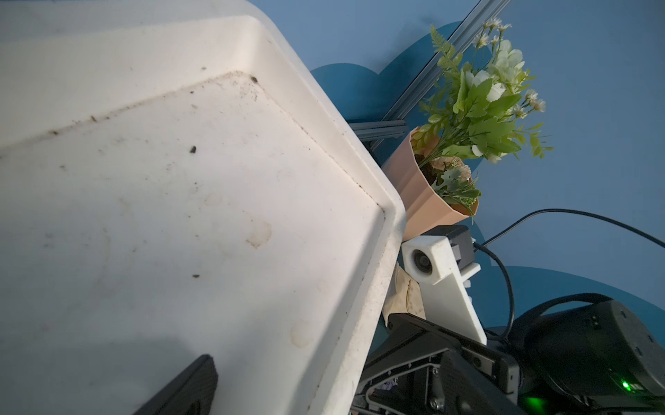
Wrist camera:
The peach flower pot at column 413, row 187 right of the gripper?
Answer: Yes.
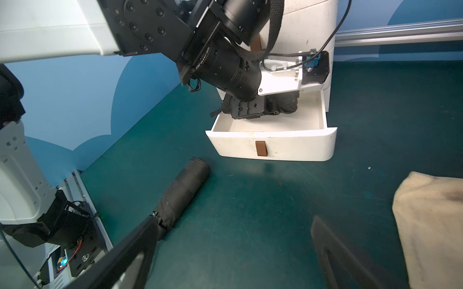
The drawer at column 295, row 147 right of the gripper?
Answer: Yes.
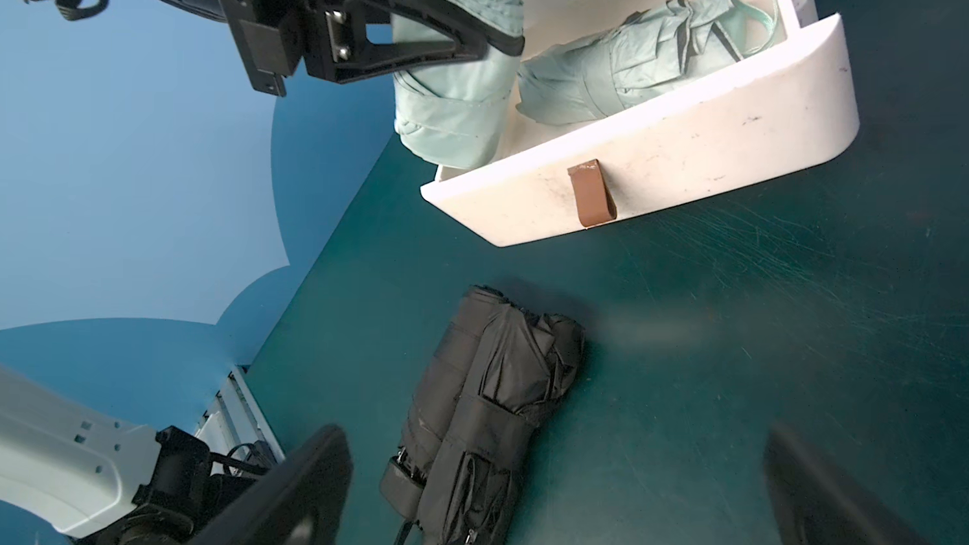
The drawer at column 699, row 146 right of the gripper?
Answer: Yes.
